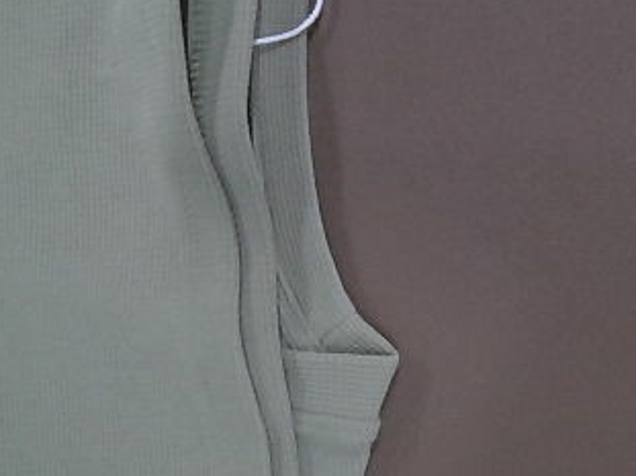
Input: Along the viewing direction, how far away is the spot at (211,423)?
Output: around 28.9 cm
Input: At what distance from the camera does the spot at (469,327) appear?
Output: around 26.8 cm
Input: Could you tell me how far apart the spot at (397,434) and the spot at (469,327) really are?
Output: around 3.8 cm
Input: What's the depth to the spot at (397,434)?
Output: around 27.5 cm
